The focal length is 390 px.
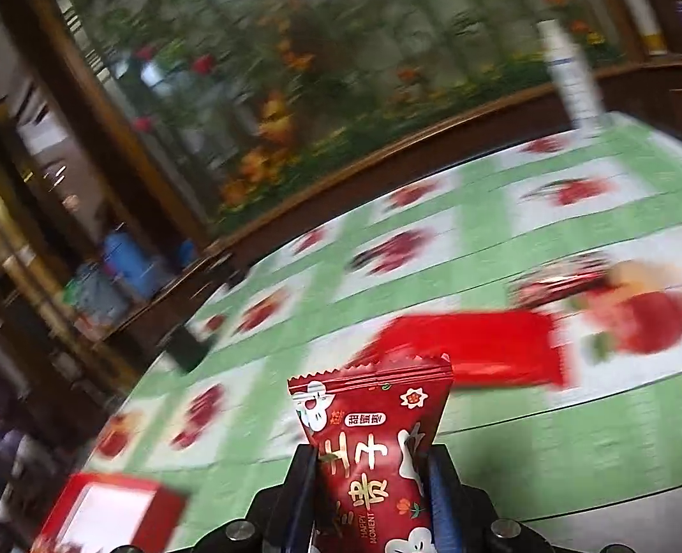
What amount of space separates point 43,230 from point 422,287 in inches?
93.56

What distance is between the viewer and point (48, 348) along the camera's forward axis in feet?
9.925

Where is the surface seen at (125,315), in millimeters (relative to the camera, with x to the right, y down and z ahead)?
(-1068, 147, 1732)

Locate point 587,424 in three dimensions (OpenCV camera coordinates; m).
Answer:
(0.113, 0.063, 0.145)

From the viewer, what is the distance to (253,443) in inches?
10.96

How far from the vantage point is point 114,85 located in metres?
1.346

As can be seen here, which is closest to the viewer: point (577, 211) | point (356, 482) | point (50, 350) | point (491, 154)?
point (356, 482)

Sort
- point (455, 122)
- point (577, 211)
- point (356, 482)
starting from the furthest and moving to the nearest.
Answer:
point (455, 122), point (577, 211), point (356, 482)

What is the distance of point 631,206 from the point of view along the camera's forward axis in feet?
0.865

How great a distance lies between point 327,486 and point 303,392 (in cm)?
3.4

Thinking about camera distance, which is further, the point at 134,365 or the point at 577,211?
the point at 134,365

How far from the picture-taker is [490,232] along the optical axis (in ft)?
1.160

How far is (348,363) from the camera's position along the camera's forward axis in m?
0.297

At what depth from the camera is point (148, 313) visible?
1.628 m

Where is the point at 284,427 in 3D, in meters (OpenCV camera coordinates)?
(-0.043, 0.110, 0.273)

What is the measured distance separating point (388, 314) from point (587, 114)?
15.55 inches

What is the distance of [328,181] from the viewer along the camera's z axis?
4.287 feet

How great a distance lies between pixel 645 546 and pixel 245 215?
154.1cm

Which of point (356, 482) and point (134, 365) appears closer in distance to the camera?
point (356, 482)

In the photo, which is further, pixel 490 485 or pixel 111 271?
pixel 111 271

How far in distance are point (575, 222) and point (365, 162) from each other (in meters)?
1.018

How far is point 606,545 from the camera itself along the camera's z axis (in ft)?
0.310

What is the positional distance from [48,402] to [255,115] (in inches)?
129.79
